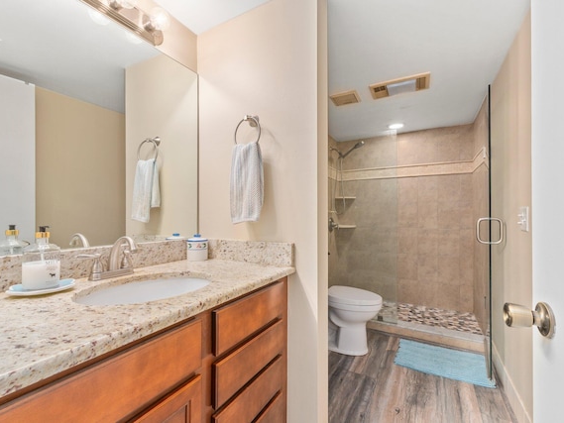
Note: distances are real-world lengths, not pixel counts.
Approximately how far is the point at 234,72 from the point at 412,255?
2.90 m

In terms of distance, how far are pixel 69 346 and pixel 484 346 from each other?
2.88m

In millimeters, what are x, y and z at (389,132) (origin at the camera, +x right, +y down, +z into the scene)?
(1182, -877, 3004)

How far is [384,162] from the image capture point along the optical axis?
117 inches

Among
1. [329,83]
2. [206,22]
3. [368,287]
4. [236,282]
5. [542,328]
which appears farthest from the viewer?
[368,287]

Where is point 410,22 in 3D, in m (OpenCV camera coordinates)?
(0.70, -1.03, 1.48)

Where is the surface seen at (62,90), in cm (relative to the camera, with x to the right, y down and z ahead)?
(-90, -50, 108)

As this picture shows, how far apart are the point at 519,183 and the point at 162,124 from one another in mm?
2019

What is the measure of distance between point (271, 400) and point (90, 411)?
32.6 inches

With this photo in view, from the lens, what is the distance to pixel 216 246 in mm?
1531

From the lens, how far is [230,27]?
5.04 ft

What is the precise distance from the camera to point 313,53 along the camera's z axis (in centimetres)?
126

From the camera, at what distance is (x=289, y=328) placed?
1.30 meters

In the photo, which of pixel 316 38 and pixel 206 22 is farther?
pixel 206 22

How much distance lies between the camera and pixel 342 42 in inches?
65.5

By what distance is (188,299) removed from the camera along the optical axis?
0.79 metres

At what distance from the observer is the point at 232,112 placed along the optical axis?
1.51m

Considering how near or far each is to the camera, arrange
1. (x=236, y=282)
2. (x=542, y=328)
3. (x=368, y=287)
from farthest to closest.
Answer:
(x=368, y=287) → (x=236, y=282) → (x=542, y=328)

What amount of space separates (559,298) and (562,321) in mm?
36

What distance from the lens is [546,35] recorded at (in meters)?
0.50

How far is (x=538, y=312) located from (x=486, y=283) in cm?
206

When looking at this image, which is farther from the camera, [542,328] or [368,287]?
[368,287]
